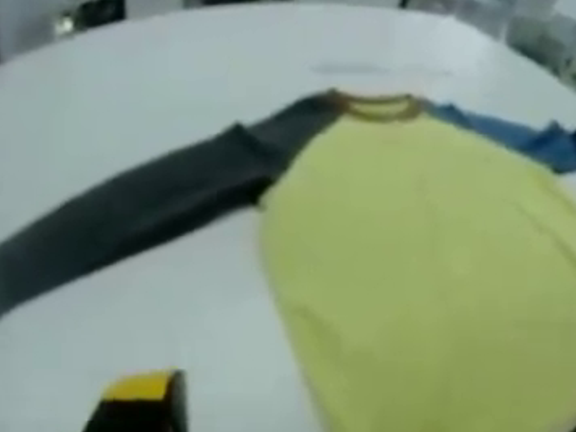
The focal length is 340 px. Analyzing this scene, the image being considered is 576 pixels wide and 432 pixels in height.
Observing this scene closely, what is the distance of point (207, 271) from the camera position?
25.3cm

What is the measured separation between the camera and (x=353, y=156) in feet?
1.150

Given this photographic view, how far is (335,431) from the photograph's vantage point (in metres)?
0.168

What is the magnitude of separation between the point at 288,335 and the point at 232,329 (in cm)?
3.8

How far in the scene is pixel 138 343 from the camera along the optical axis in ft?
0.685

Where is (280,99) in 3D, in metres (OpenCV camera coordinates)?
(-0.015, -0.155, 0.447)

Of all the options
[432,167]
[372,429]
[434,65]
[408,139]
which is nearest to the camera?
[372,429]

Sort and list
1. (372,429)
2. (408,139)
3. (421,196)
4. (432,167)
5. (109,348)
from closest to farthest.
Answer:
(372,429) → (109,348) → (421,196) → (432,167) → (408,139)

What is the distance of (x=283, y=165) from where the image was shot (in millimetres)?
332

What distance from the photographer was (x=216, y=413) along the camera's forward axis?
0.178 meters

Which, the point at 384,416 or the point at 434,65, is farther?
the point at 434,65

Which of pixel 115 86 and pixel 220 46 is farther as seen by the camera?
pixel 220 46

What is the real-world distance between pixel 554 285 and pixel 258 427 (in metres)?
0.264

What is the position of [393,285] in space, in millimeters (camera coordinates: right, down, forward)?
(76, 51, 238)

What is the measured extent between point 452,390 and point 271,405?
114mm

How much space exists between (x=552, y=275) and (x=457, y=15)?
2281 millimetres

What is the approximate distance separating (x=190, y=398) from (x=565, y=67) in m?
3.646

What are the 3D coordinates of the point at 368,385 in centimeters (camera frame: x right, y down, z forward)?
(4.4, 10.3, 18.7)

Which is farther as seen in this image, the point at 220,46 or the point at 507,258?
the point at 220,46

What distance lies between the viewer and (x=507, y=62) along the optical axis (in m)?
0.719

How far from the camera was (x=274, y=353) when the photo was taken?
0.678 feet

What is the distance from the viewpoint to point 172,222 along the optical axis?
0.910 ft

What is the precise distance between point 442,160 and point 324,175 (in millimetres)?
140
